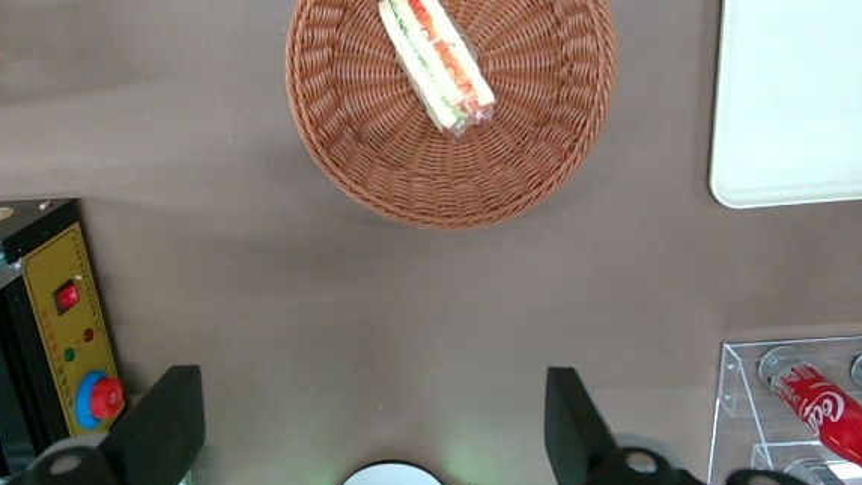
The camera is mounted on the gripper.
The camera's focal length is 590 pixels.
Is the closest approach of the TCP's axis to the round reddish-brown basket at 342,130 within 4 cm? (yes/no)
No.

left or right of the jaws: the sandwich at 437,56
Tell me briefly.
From what I can see, right.

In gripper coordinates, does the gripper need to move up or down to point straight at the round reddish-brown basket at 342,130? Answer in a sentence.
It's up in the gripper's frame.

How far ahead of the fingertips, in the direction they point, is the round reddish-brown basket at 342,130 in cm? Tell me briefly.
Approx. 41.6 cm.

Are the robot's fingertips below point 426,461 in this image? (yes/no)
No.

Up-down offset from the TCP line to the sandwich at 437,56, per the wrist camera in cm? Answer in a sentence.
Go 10.6 cm up.

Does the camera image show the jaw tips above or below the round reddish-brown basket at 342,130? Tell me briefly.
The jaw tips appear below the round reddish-brown basket at 342,130 in the camera image.

